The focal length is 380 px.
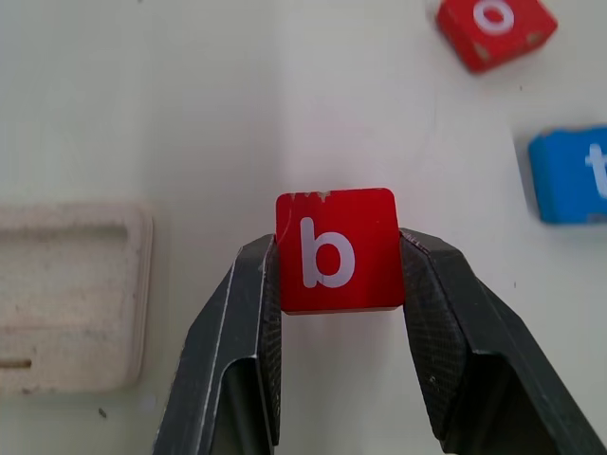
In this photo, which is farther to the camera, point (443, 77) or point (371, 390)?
point (443, 77)

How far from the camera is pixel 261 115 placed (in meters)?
0.137

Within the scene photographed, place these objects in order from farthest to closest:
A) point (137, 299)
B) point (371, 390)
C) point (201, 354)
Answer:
point (137, 299), point (371, 390), point (201, 354)

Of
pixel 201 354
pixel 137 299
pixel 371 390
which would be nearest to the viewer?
pixel 201 354

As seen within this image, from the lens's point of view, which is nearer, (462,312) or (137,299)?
(462,312)

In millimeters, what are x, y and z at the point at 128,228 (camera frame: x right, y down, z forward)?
(-57, 1, 124)

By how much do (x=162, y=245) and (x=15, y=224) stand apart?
0.174ft

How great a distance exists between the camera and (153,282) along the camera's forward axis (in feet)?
0.395

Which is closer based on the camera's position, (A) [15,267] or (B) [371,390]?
(B) [371,390]

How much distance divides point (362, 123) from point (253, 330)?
94 mm

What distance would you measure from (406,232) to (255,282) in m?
0.042

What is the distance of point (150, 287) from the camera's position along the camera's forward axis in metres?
0.120

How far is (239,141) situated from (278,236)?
0.052 m

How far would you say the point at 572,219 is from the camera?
114 mm

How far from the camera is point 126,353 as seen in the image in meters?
0.114

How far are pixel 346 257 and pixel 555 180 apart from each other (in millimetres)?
75

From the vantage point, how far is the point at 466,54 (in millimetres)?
135

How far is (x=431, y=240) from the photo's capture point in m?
0.085

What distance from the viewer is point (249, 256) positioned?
0.273ft

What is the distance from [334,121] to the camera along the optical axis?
134 millimetres

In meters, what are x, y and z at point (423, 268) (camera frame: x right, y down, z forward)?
(0.025, 0.008, 0.076)

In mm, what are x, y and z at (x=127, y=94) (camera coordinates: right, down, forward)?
(-65, -50, 141)

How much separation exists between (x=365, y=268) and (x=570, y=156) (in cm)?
8.0
